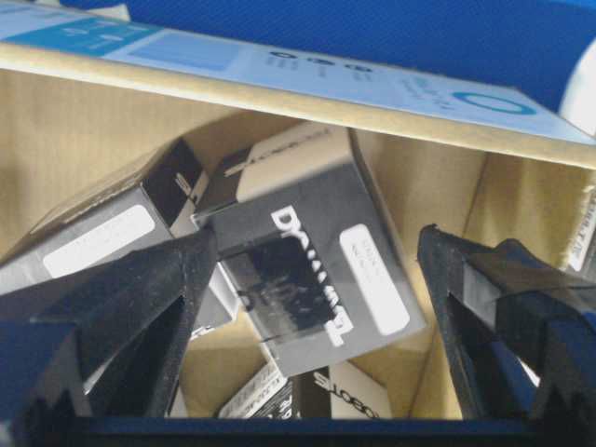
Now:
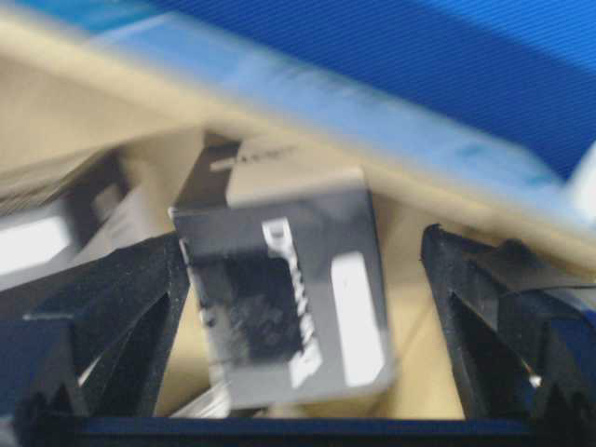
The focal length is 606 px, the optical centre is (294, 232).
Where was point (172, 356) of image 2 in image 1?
[228, 337]
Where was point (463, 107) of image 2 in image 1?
[448, 60]
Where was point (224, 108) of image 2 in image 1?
[223, 98]
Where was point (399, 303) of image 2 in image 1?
hidden
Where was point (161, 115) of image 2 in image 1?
[178, 121]
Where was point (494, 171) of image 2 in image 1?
[477, 111]
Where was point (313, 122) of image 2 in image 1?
[302, 96]
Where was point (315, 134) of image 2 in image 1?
[304, 106]
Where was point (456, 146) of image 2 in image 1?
[442, 96]
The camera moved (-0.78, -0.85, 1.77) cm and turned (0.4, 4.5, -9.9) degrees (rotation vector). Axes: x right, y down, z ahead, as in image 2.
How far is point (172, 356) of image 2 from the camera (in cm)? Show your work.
Match in image 1: (228, 337)
Lens distortion: small
With the camera's turn undone = (228, 337) rotated by (-0.4, -4.5, 9.9) degrees = (162, 325)
Disparity in y = 325 - 356 = -31 px
Pixels from centre = 325 - 232 = 93 px
Depth = (focal length * move down - pixels from centre * move ahead) / disparity = (606 * (-0.85) - 93 * 1.77) / (-31) = (-515.1 - 164.61) / (-31) = -679.71 / (-31) = 21.9 cm
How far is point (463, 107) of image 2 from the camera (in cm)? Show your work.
Match in image 1: (448, 60)
Lens distortion: small
With the camera's turn undone = (448, 60) rotated by (-0.4, -4.5, 9.9) degrees = (424, 92)
Disparity in x = 424 - 463 = -39 px
Pixels from centre = 424 - 294 = 130 px
Depth = (focal length * move right - pixels from centre * move ahead) / disparity = (606 * (-0.78) - 130 * 1.77) / (-39) = (-472.68 - 230.1) / (-39) = -702.78 / (-39) = 18.0 cm
